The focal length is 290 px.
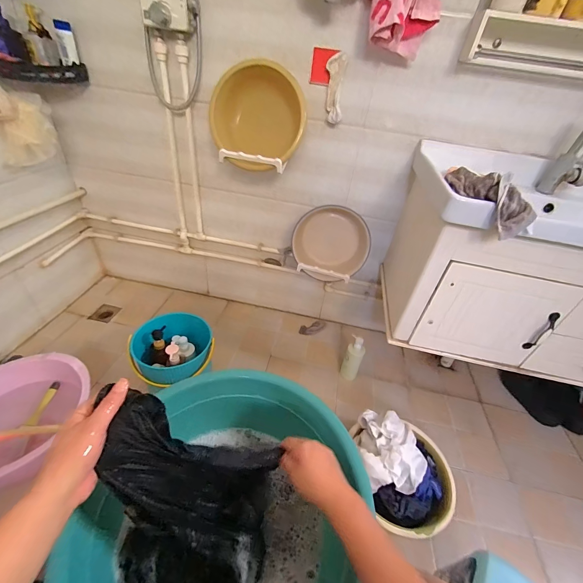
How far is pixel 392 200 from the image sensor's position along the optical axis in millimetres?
1094

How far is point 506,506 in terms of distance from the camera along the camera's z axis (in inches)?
39.67

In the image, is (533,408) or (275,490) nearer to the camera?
(275,490)

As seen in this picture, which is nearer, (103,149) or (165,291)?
(103,149)

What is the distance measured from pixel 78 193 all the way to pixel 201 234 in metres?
0.569

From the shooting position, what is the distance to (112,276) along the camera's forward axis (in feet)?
5.192

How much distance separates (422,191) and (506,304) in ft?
1.320

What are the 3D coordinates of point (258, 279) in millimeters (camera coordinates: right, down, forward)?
(-165, -61, 1455)

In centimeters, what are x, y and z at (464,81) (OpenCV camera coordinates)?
(50.8, -61.7, 86.3)

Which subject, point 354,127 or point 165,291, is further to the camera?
point 165,291

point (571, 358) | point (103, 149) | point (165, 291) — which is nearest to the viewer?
point (571, 358)

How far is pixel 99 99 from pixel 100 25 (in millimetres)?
216

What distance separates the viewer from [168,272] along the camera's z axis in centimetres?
168.3

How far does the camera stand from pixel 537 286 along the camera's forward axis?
724mm

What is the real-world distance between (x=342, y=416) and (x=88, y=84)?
4.874ft

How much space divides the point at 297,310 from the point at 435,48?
3.661 ft

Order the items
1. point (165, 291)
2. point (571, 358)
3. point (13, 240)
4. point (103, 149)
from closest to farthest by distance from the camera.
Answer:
point (571, 358) < point (13, 240) < point (103, 149) < point (165, 291)

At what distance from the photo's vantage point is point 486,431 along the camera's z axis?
3.793 ft

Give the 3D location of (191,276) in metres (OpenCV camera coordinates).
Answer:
(-0.578, -0.086, 1.697)

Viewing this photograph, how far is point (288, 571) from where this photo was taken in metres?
0.476

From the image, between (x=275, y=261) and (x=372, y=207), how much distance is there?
0.470 m

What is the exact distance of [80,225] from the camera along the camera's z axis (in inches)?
53.53

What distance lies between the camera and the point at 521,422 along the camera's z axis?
120.8 cm
